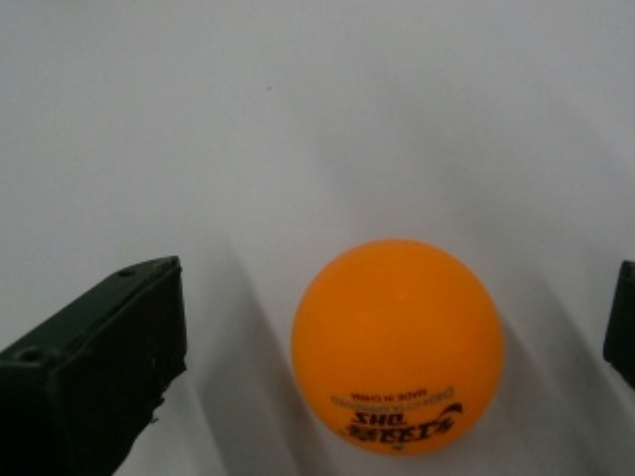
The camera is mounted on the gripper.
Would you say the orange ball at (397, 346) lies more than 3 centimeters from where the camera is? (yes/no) yes
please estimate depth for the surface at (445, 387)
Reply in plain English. Looks like 6.5 centimeters.
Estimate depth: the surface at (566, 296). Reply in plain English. Around 10.1 centimeters.
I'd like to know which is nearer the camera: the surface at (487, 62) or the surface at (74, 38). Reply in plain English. The closer one is the surface at (487, 62).
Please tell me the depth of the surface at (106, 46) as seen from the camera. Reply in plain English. That's 14.9 centimeters.
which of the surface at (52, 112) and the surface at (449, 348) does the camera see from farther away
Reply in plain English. My answer is the surface at (52, 112).
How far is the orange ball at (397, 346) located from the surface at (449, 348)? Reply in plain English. Somewhere around 0.8 centimeters.
